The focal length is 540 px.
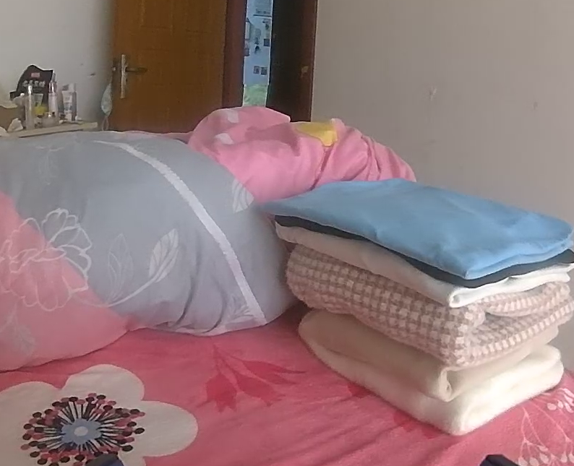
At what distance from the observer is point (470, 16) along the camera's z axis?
5.000 ft

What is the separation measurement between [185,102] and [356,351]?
2.164 m

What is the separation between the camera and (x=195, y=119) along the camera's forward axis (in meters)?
2.638

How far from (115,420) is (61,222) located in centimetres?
22.7

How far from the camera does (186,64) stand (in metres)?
2.516

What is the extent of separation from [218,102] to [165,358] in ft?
7.548

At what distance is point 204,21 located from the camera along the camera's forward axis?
256.2 centimetres

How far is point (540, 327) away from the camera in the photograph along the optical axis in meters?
0.546

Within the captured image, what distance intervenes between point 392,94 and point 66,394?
1.575 m

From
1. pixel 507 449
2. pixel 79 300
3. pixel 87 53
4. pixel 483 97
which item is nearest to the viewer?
pixel 507 449

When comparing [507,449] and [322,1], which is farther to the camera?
[322,1]

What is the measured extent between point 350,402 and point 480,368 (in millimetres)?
156

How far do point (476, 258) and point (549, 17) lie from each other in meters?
1.211

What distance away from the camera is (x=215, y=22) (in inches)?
103.16

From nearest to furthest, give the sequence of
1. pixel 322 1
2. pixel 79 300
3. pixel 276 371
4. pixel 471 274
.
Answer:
pixel 471 274 < pixel 79 300 < pixel 276 371 < pixel 322 1

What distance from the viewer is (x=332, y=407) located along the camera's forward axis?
0.578 meters

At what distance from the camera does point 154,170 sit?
0.631 meters

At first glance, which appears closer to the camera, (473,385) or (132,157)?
(473,385)

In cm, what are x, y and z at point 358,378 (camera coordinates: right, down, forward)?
(8.6, 17.3, 62.5)

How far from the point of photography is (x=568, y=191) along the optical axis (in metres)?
1.341

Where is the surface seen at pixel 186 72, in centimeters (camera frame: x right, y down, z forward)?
(-48.4, -79.2, 252.3)

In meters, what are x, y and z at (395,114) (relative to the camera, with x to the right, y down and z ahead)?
(0.377, -0.427, 1.855)
